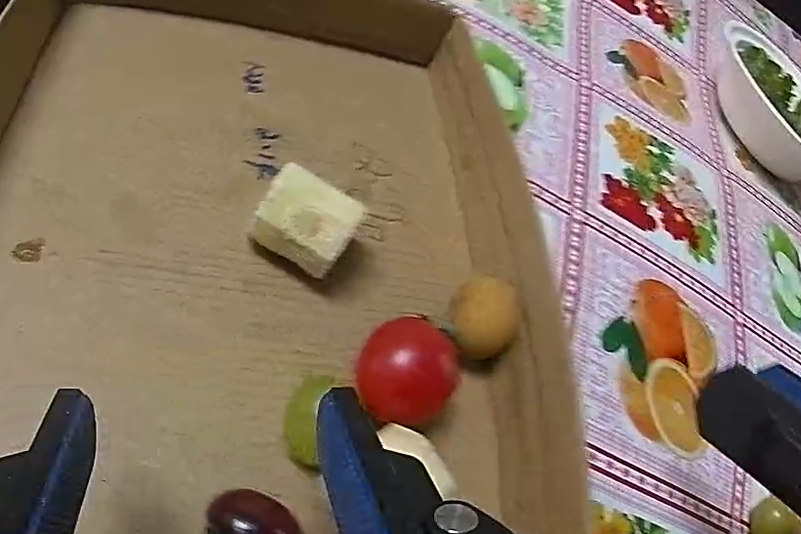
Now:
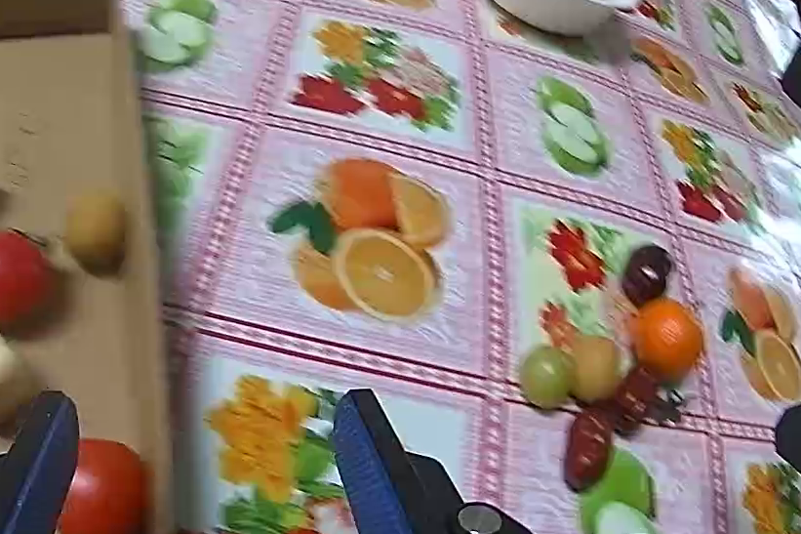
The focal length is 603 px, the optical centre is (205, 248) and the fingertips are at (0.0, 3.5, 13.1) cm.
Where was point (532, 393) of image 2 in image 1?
out of view
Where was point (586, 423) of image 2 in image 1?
out of view
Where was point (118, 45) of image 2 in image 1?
[469, 94]
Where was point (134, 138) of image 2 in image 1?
[525, 223]
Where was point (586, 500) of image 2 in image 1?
out of view
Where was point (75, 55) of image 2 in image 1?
[402, 86]
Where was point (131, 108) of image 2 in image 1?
[515, 184]
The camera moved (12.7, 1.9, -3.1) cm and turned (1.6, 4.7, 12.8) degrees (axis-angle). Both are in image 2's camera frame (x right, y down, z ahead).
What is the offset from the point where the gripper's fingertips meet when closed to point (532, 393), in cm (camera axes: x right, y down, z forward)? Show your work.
Same point in image 1: out of view, so can't triangulate
Estimated depth: about 20.2 cm
Right of the camera: about 12.6 cm
Down from the camera: about 5.6 cm
From the fingertips = (right, down, depth) - fingertips = (12.6, 5.6, 20.2) - (0.0, 3.5, 13.1) = (12.6, 2.1, 7.1) cm
Between the fingers? no
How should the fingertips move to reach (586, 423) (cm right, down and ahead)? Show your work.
Same point in image 1: out of view, so can't triangulate
Estimated depth: about 18.6 cm
Right of the camera: about 14.3 cm
Down from the camera: about 6.6 cm
From the fingertips = (right, down, depth) - fingertips = (14.3, 6.6, 18.6) - (0.0, 3.5, 13.1) = (14.3, 3.1, 5.5) cm
Between the fingers? no
